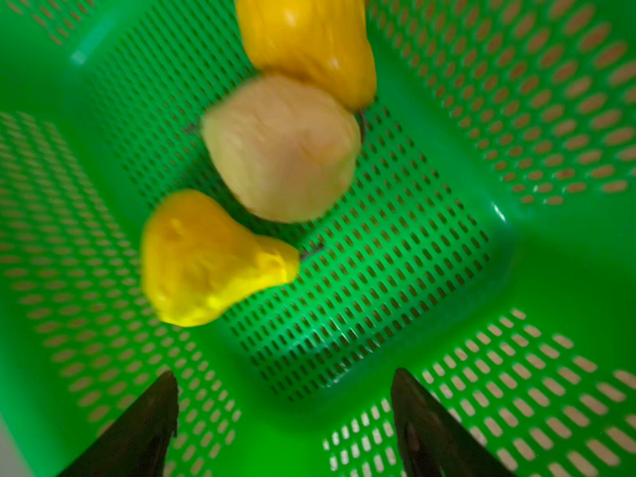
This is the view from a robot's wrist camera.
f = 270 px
### Pixel (171,451) nearer to the lens than pixel (389,89)?
Yes.

### Pixel (584,247) nearer to the lens than pixel (164,194)?
Yes.

### Pixel (96,345) nearer to the lens than pixel (80,80)?
Yes.

### pixel (487,58) further than 20 cm from cam
No.

### What's the distance between pixel (389,89) and pixel (80,80)? I need it in cm. Reply in plain English.
Approximately 23.7 cm.

### Let me check the distance from pixel (584,247) to pixel (487,58). I need it in cm. Reply in plain English.
They're about 9.6 cm apart.

### I'm wondering how far pixel (164,194) is from pixel (171,451). I need it in cm. Reply in plain English.
It's about 15.0 cm.

